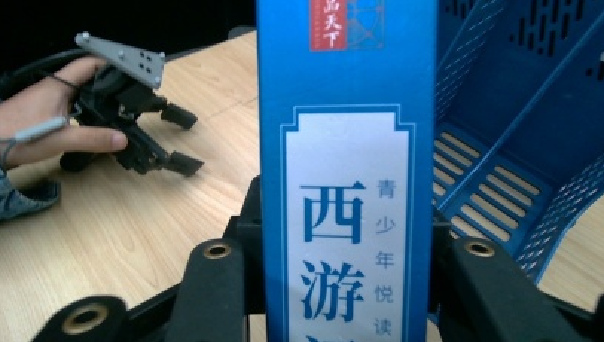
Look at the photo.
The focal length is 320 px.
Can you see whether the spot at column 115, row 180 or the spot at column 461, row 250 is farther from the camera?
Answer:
spot at column 115, row 180
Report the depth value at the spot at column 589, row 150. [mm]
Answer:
353
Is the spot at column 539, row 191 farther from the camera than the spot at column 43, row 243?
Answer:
yes
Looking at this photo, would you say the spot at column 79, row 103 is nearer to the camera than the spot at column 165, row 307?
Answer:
no
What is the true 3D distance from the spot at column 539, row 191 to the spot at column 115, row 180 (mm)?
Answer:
511
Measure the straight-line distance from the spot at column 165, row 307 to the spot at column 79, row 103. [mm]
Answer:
311
